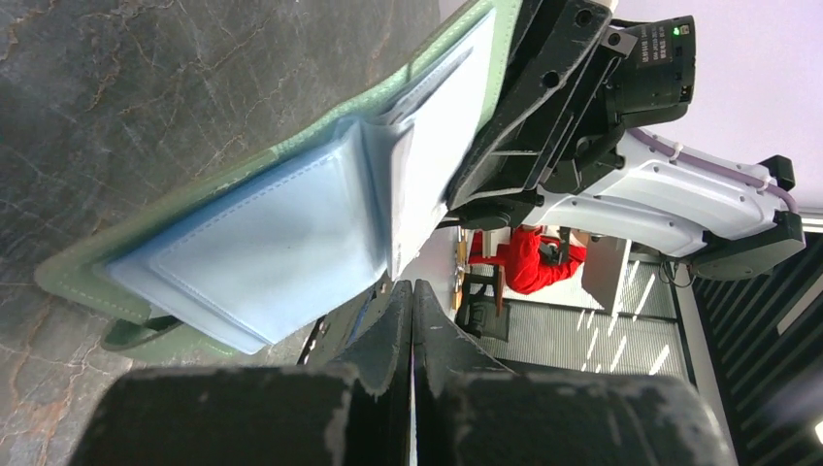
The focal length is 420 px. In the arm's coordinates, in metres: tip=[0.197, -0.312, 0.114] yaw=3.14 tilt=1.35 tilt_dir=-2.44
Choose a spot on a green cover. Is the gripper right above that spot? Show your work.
Green cover: pixel (83, 283)
Where the gripper would land: (332, 279)
Gap right in the image: about -0.068 m
Gap up in the image: about 0.017 m
Image right, in the arm's axes = (cos(yaw), sin(yaw)) = (cos(3.14), sin(3.14)) = (-1.000, 0.002)
Image up, in the arm's axes = (-sin(yaw), cos(yaw)) = (-0.002, -1.000)
Move = gap right * image right + gap up * image up = -0.068 * (-1.000, 0.002) + 0.017 * (-0.002, -1.000) = (0.068, -0.017) m
Target = tip + move = (0.197, -0.312) + (0.068, -0.017) = (0.265, -0.329) m
Distance to move = sqrt(0.068^2 + (-0.017)^2) = 0.070 m
Lined up (within 0.02 m)? 0.070 >= 0.02, so no
